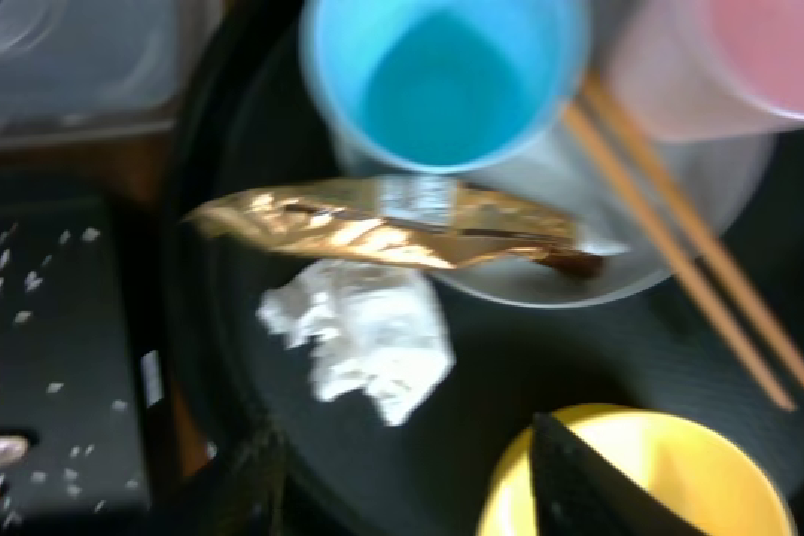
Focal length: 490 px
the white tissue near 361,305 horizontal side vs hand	left
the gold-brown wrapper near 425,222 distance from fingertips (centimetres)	11
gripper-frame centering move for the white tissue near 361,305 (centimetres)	left by 2, then down by 3
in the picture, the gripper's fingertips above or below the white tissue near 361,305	below
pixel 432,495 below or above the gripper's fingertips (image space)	below
